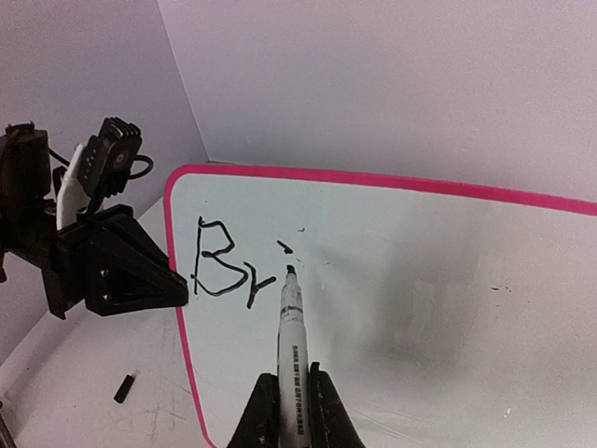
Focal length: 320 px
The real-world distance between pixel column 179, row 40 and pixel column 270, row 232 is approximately 68.2 cm.
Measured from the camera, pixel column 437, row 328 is 14.4 cm away.
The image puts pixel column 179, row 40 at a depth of 63.4 cm.
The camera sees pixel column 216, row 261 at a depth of 19.2 cm.
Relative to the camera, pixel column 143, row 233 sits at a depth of 22.8 cm.
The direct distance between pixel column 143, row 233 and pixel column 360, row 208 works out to 16.7 cm.
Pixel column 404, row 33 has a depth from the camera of 40.3 cm.
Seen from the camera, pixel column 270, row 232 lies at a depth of 17.1 cm.
